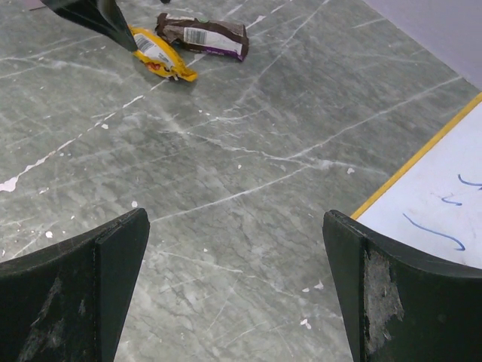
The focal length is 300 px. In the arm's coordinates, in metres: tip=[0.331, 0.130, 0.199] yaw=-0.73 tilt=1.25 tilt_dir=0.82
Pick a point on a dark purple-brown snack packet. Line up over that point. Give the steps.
Dark purple-brown snack packet: pixel (223, 38)
Where the gripper would land: (232, 256)
Error right in the image ≈ -0.019 m
Error up in the image ≈ 0.292 m
Image right, in the arm's axes = (cos(yaw), sin(yaw)) = (cos(-0.73), sin(-0.73)) = (0.745, -0.667)
Image up, in the arm's axes = (-sin(yaw), cos(yaw)) = (0.667, 0.745)
Move = error right × image right + error up × image up = -0.019 × (0.745, -0.667) + 0.292 × (0.667, 0.745) = (0.181, 0.230) m
New position = tip + move = (0.331, 0.130) + (0.181, 0.230) = (0.512, 0.360) m
Distance to move = √(0.181² + 0.230²) = 0.293 m
Lined up before the move (within 0.02 m)? 0.293 ≥ 0.02, so no
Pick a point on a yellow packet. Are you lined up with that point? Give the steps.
Yellow packet: pixel (160, 58)
Where the gripper would land: (232, 256)
Error right in the image ≈ -0.097 m
Error up in the image ≈ 0.236 m
Image right, in the arm's axes = (cos(yaw), sin(yaw)) = (cos(-0.73), sin(-0.73)) = (0.745, -0.667)
Image up, in the arm's axes = (-sin(yaw), cos(yaw)) = (0.667, 0.745)
Move = error right × image right + error up × image up = -0.097 × (0.745, -0.667) + 0.236 × (0.667, 0.745) = (0.085, 0.241) m
New position = tip + move = (0.331, 0.130) + (0.085, 0.241) = (0.416, 0.371) m
Distance to move = √(0.085² + 0.241²) = 0.256 m
Lined up (within 0.02 m)? 0.256 ≥ 0.02, so no
